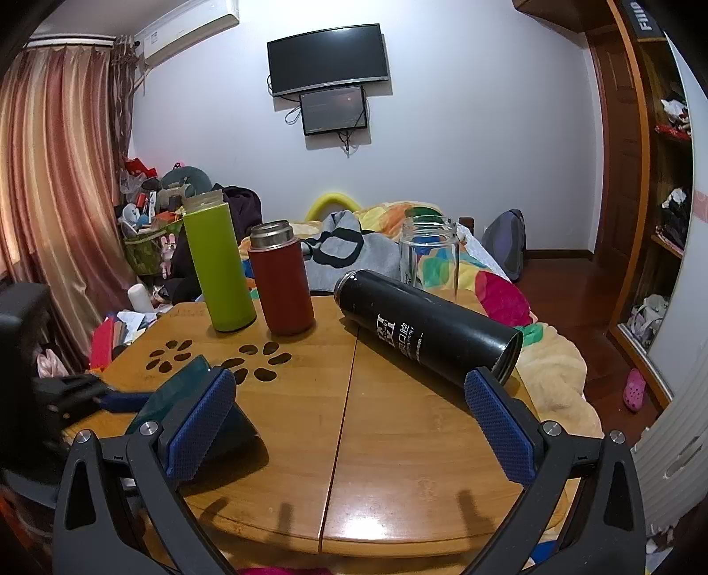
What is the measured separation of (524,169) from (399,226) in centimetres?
137.3

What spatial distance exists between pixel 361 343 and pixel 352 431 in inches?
4.54

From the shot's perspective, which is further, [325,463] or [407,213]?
[407,213]

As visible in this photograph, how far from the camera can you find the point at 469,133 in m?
1.435

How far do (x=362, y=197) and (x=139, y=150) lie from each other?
197.1 centimetres

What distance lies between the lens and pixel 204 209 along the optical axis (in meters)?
0.278

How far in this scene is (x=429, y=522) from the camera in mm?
115

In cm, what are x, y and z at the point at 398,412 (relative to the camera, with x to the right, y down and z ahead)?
(4.0, 9.5, 20.1)

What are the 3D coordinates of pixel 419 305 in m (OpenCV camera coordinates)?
(0.062, 0.011, 0.231)

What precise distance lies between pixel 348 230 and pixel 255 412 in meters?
0.535

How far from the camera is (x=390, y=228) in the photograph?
3.066ft

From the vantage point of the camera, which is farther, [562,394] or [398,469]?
[562,394]

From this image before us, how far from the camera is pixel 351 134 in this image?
1539 millimetres

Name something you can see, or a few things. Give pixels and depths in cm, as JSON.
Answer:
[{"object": "dark monitor", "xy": [328, 60], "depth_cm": 123.5}]

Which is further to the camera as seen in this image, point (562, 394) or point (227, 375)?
point (562, 394)

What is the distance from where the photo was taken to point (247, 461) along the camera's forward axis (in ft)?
0.542

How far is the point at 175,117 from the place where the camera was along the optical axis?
1474 mm

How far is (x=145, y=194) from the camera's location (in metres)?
1.568
